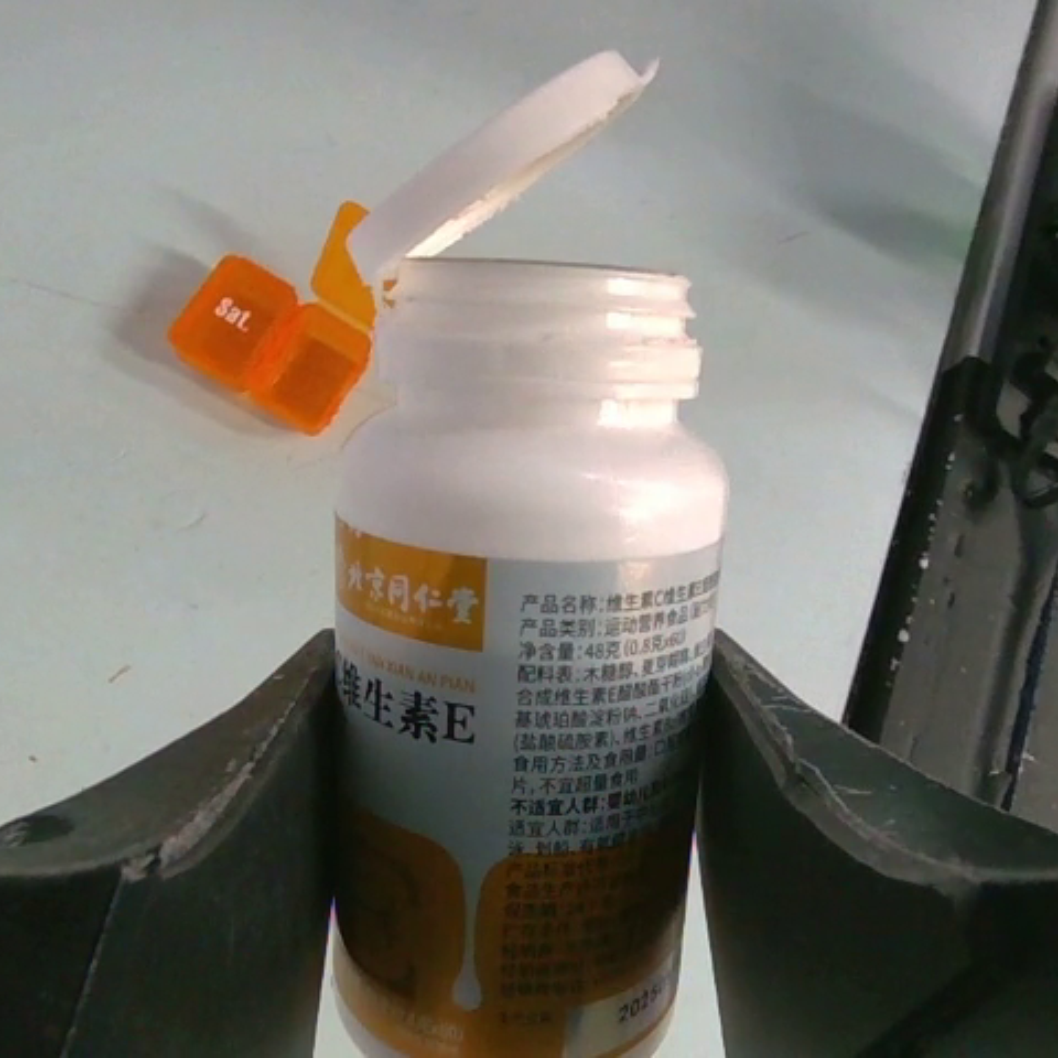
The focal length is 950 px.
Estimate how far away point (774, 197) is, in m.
0.41
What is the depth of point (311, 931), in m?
0.11
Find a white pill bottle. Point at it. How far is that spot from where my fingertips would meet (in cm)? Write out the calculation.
Where the fingertips would meet: pixel (529, 652), depth ≈ 14.9 cm
White pill bottle: pixel (536, 490), depth ≈ 9.9 cm
Ahead = object depth - fingertip depth = 9.9 - 14.9 = -5.0 cm
Right of the fingertips ≈ 0.1 cm
Down from the fingertips ≈ -2.3 cm
Total distance = √(ahead² + right² + down²) = √((-5.0)² + 0.1² + (-2.3)²) = 5.5 cm
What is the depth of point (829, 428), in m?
0.39
